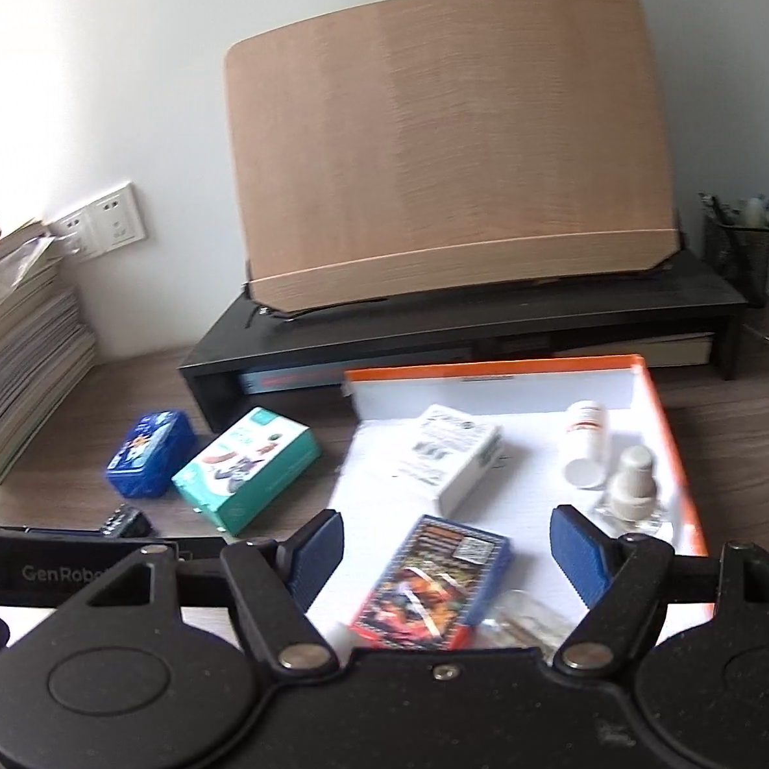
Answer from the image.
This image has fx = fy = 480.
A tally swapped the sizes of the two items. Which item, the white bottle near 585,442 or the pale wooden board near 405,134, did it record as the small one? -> the pale wooden board
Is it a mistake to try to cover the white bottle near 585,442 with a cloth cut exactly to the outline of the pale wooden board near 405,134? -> no
